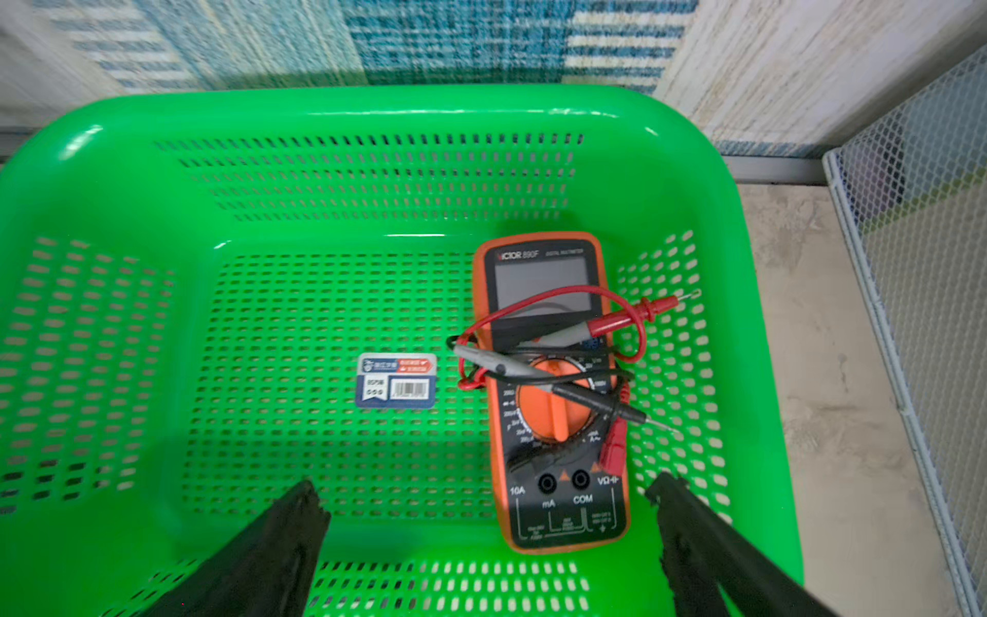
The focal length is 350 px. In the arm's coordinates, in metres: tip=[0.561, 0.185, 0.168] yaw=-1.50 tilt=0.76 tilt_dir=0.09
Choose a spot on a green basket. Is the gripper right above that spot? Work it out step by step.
Green basket: pixel (373, 106)
Going straight down, the gripper lands at: (490, 461)
Error right in the picture ≈ -0.063 m
Error up in the picture ≈ 0.167 m
Picture right, in the arm's axes = (cos(yaw), sin(yaw)) = (cos(-1.50), sin(-1.50)) = (0.071, -0.997)
Picture up, in the arm's axes = (-sin(yaw), cos(yaw)) = (0.997, 0.071)
Move = error right · picture right + error up · picture up = -0.063 · (0.071, -0.997) + 0.167 · (0.997, 0.071) = (0.162, 0.075) m
Goal = tip + move = (0.561, 0.185) + (0.162, 0.075) = (0.723, 0.260) m
Length of the move = √(0.162² + 0.075²) = 0.179 m
Lined up (within 0.02 m)? 0.179 ≥ 0.02, so no
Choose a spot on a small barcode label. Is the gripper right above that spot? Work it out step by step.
Small barcode label: pixel (398, 386)
Going straight down, the gripper lands at: (490, 461)
Error right in the picture ≈ -0.065 m
Error up in the picture ≈ 0.042 m
Picture right, in the arm's axes = (cos(yaw), sin(yaw)) = (cos(-1.50), sin(-1.50)) = (0.071, -0.997)
Picture up, in the arm's axes = (-sin(yaw), cos(yaw)) = (0.997, 0.071)
Move = error right · picture right + error up · picture up = -0.065 · (0.071, -0.997) + 0.042 · (0.997, 0.071) = (0.037, 0.068) m
Goal = tip + move = (0.561, 0.185) + (0.037, 0.068) = (0.598, 0.253) m
Length of the move = √(0.037² + 0.068²) = 0.077 m
Lined up (within 0.02 m)? 0.077 ≥ 0.02, so no
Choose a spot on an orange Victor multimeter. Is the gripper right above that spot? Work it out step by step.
Orange Victor multimeter: pixel (556, 422)
Going straight down, the gripper lands at: (490, 461)
Error right in the picture ≈ 0.037 m
Error up in the picture ≈ 0.020 m
Picture right, in the arm's axes = (cos(yaw), sin(yaw)) = (cos(-1.50), sin(-1.50)) = (0.071, -0.997)
Picture up, in the arm's axes = (-sin(yaw), cos(yaw)) = (0.997, 0.071)
Move = error right · picture right + error up · picture up = 0.037 · (0.071, -0.997) + 0.020 · (0.997, 0.071) = (0.023, -0.035) m
Goal = tip + move = (0.561, 0.185) + (0.023, -0.035) = (0.584, 0.150) m
Length of the move = √(0.023² + (-0.035)²) = 0.042 m
Lined up (within 0.02 m)? 0.042 ≥ 0.02, so no
